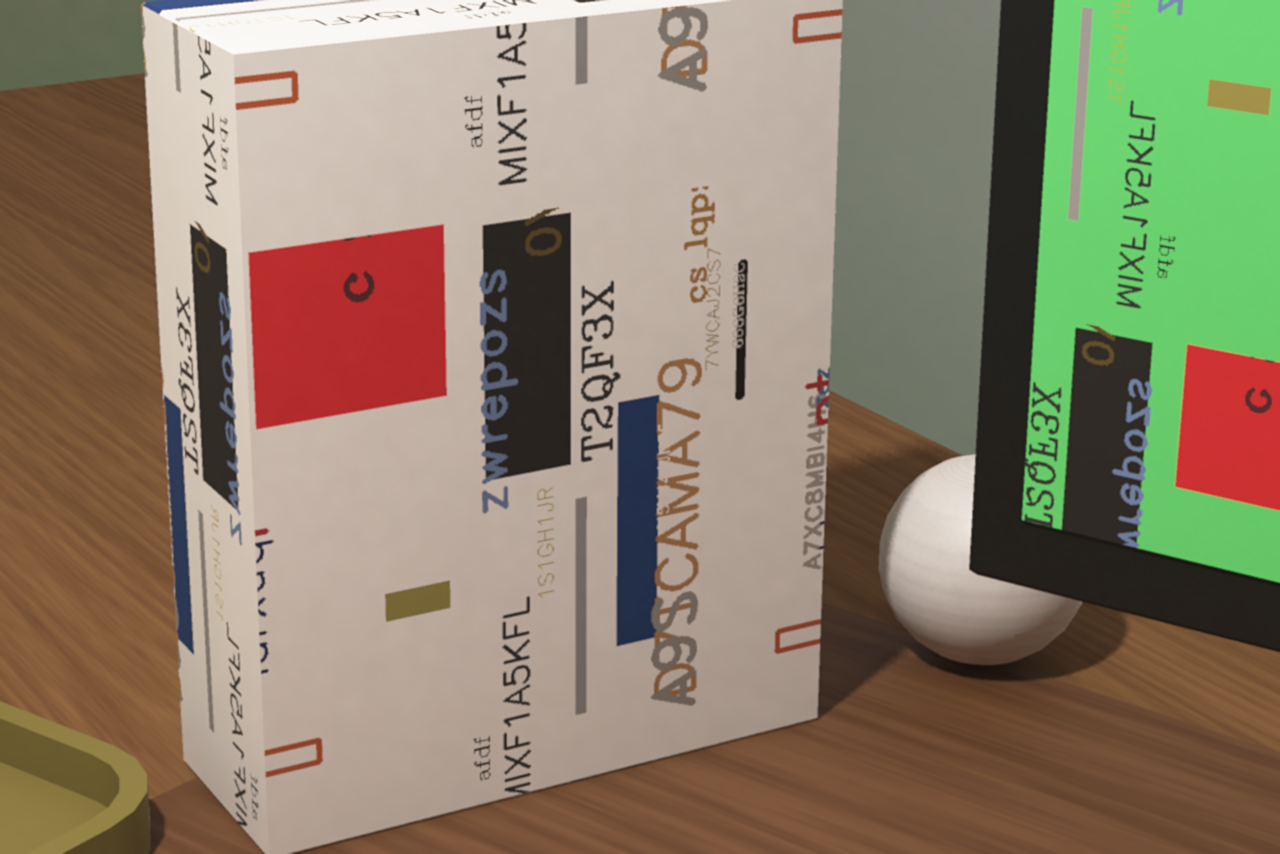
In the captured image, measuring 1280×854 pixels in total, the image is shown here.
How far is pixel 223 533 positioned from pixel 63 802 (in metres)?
0.084

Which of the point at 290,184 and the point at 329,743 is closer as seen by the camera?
the point at 290,184

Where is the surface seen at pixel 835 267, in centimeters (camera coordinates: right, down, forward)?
(9.6, -7.9, 133.1)

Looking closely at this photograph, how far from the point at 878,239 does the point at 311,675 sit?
71.9 centimetres

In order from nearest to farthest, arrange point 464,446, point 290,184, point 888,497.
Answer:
point 290,184
point 464,446
point 888,497

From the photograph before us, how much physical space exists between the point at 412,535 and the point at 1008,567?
22.0 cm

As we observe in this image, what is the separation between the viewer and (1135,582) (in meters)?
0.419

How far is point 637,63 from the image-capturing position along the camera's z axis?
2.008 feet

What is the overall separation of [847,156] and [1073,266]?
2.967 ft

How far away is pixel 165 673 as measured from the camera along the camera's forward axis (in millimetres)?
724

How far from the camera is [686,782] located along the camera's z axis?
66.8cm

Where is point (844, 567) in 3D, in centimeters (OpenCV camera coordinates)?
(6.0, 4.1, 79.5)

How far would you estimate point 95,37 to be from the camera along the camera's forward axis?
4095mm

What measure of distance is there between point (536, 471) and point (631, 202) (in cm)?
6.7

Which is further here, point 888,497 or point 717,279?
point 888,497

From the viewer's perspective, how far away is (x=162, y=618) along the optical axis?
0.757 metres

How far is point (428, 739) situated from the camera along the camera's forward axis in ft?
2.105

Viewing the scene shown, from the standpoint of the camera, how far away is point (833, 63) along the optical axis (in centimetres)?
63.9

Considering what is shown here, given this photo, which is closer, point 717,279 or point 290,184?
point 290,184

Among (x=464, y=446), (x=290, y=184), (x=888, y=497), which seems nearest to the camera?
(x=290, y=184)

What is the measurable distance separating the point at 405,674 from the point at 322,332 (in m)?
0.089

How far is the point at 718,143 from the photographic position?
2.066 ft

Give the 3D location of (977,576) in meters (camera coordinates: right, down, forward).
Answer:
(0.088, 0.039, 0.701)
